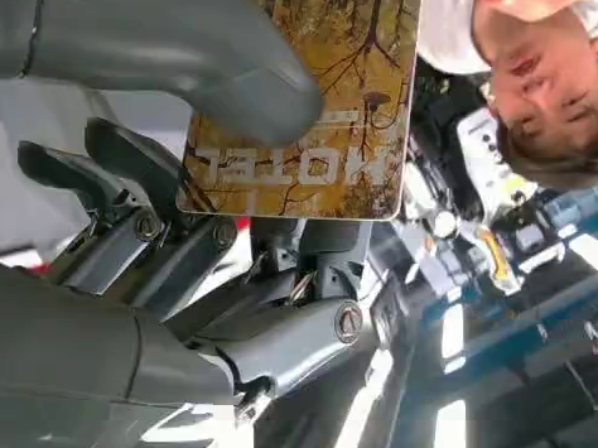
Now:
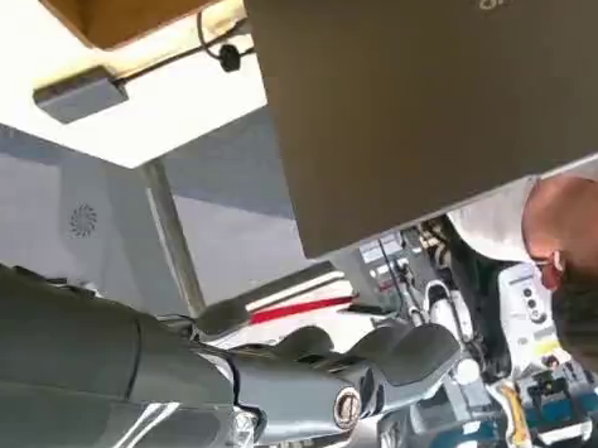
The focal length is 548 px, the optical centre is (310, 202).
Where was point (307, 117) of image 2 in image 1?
out of view
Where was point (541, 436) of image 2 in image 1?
[521, 266]
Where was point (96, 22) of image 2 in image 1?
out of view
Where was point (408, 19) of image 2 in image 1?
out of view
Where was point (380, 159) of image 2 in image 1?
out of view
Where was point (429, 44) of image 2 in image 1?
out of view
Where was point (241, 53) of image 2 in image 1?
out of view
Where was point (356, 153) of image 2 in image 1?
out of view
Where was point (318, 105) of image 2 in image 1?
out of view
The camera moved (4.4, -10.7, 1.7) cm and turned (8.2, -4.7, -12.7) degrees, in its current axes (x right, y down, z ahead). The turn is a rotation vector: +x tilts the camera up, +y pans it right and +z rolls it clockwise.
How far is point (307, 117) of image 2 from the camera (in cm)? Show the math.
Same point in image 1: out of view, so can't triangulate
Estimated depth ≈ 34.8 cm
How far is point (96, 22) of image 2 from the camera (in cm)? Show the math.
Same point in image 1: out of view, so can't triangulate
Estimated depth ≈ 24.0 cm
